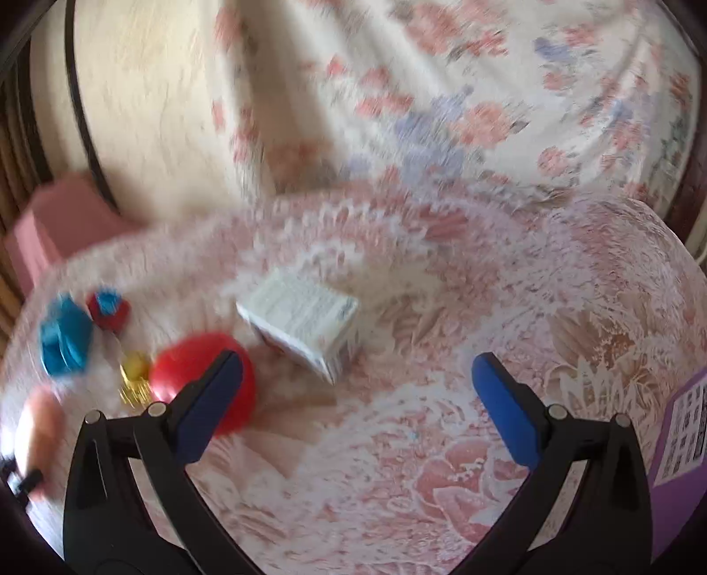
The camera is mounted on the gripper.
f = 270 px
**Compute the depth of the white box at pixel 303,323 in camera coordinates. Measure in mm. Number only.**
142

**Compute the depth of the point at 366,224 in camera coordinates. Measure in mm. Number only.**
265

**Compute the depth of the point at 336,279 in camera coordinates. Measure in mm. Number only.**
216

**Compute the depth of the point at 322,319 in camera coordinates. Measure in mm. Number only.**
143

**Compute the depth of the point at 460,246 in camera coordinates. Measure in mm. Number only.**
234

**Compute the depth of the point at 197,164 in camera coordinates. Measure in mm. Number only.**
529

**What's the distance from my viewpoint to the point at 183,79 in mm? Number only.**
376

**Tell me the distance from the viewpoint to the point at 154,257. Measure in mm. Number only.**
257

